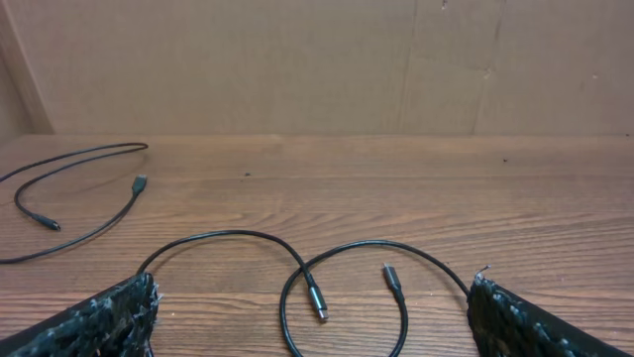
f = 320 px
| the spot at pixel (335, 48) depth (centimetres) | 54.9 |
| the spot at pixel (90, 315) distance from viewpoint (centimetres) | 6.7 |
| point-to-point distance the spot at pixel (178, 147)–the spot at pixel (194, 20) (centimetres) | 21.4 |
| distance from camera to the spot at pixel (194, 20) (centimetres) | 52.7 |
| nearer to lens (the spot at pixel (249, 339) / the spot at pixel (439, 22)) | spot at pixel (249, 339) |
